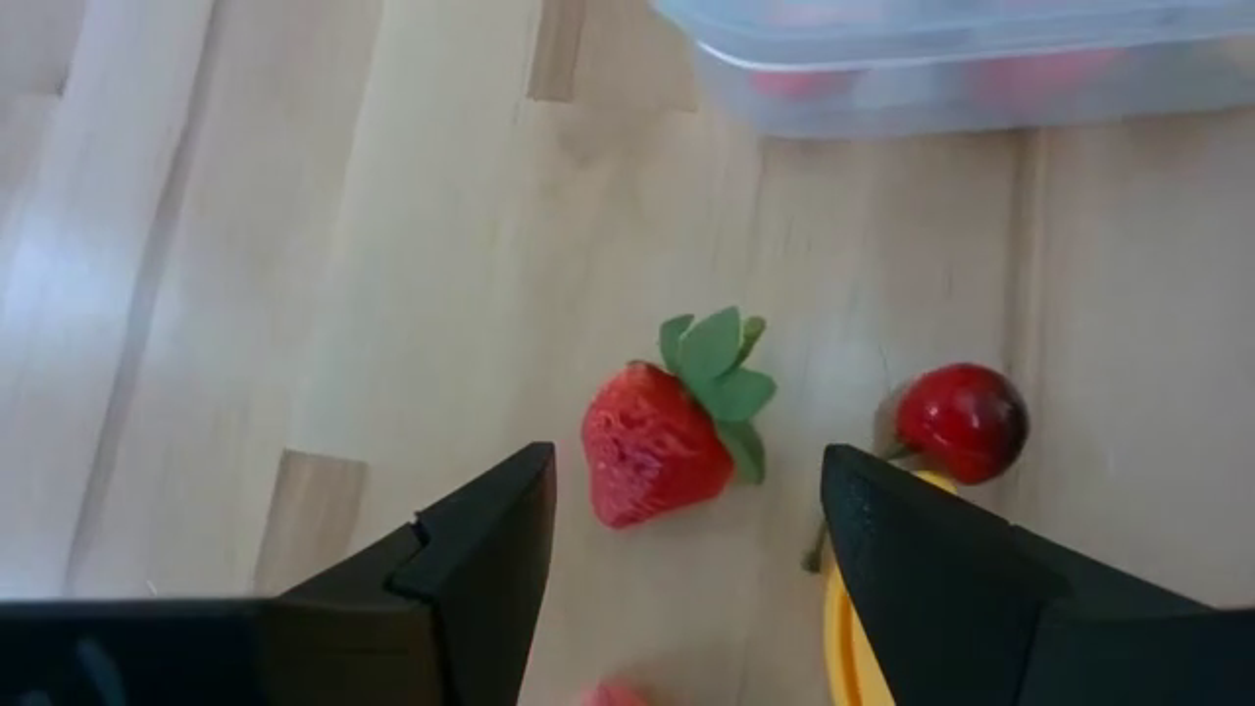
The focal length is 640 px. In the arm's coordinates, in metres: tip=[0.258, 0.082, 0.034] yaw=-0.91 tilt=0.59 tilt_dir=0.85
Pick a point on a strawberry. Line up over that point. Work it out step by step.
Strawberry: at (669, 434)
Spot straight below the gripper: (695, 474)
Gap right in the picture ≈ -0.005 m
Gap up in the picture ≈ 0.008 m
Picture right, in the arm's axes = (cos(yaw), sin(yaw)) = (cos(-0.91), sin(-0.91)) = (0.614, -0.790)
Picture up, in the arm's axes = (-sin(yaw), cos(yaw)) = (0.790, 0.614)
Move = gap right × picture right + gap up × picture up = -0.005 × (0.614, -0.790) + 0.008 × (0.790, 0.614) = (0.003, 0.009) m
Target = tip + move = (0.258, 0.082) + (0.003, 0.009) = (0.261, 0.091) m
Distance to move = √(0.003² + 0.009²) = 0.009 m
Lined up already (within 0.02 m)? 0.009 < 0.02, so yes
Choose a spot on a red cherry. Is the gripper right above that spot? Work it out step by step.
Red cherry: at (961, 420)
Spot straight below the gripper: (695, 474)
Gap right in the picture ≈ 0.053 m
Gap up in the picture ≈ 0.011 m
Picture right, in the arm's axes = (cos(yaw), sin(yaw)) = (cos(-0.91), sin(-0.91)) = (0.614, -0.790)
Picture up, in the arm's axes = (-sin(yaw), cos(yaw)) = (0.790, 0.614)
Move = gap right × picture right + gap up × picture up = 0.053 × (0.614, -0.790) + 0.011 × (0.790, 0.614) = (0.041, -0.035) m
Target = tip + move = (0.258, 0.082) + (0.041, -0.035) = (0.299, 0.047) m
Distance to move = √(0.041² + (-0.035)²) = 0.054 m
Lined up (within 0.02 m)? 0.054 ≥ 0.02, so no
